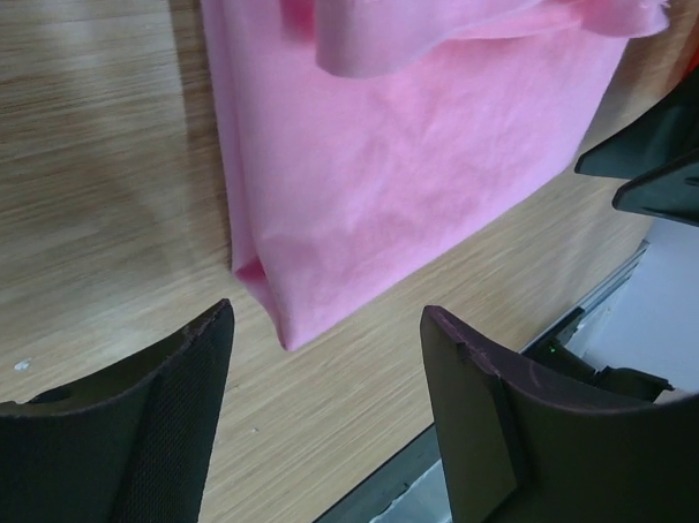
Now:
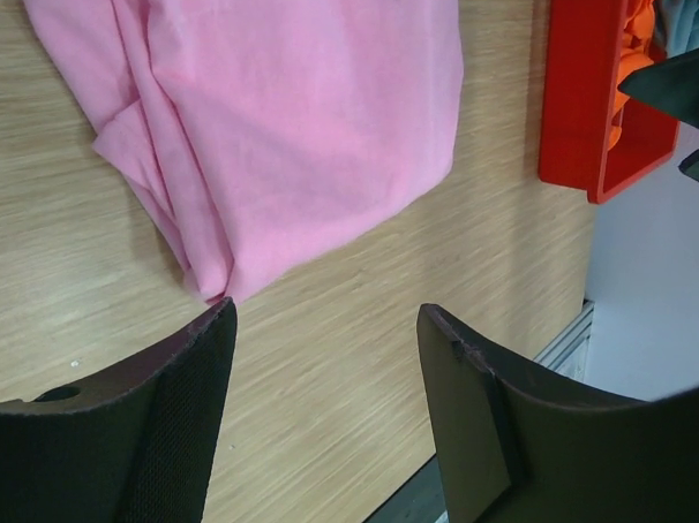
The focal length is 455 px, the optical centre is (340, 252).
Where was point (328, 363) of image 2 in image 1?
[386, 326]
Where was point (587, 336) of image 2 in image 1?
[628, 277]
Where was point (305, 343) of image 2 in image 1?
[365, 306]
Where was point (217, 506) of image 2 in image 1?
[229, 488]
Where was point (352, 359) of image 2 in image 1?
[413, 319]
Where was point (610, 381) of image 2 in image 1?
[636, 325]
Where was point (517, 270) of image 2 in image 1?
[605, 209]
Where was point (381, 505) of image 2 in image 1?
[399, 451]
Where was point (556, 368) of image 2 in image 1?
[592, 309]
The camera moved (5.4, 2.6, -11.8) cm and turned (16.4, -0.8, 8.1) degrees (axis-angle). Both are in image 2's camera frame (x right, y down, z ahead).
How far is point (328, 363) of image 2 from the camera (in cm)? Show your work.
In image 1: (386, 326)
Lens distortion: small
With the camera's turn undone = (386, 326) rotated by (-16.4, 0.8, -8.1) degrees = (418, 461)
Disparity in y = 461 - 363 = 98 px
Pixels from centre = 461 - 252 = 209 px
Depth = (focal length * move down - pixels from centre * move ahead) / disparity = (455 * 2.6 - 209 * (-11.8)) / 98 = (1183 - (-2466.2)) / 98 = 3649.2 / 98 = 37.2 cm
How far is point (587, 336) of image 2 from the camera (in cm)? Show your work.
In image 1: (628, 277)
Lens distortion: small
With the camera's turn undone = (628, 277) rotated by (-16.4, 0.8, -8.1) degrees = (661, 369)
Disparity in x = 661 - 587 = 74 px
Pixels from centre = 661 - 340 = 321 px
Depth = (focal length * move right - pixels from centre * move ahead) / disparity = (455 * 5.4 - 321 * (-11.8)) / 74 = (2457 - (-3787.8)) / 74 = 6244.8 / 74 = 84.4 cm
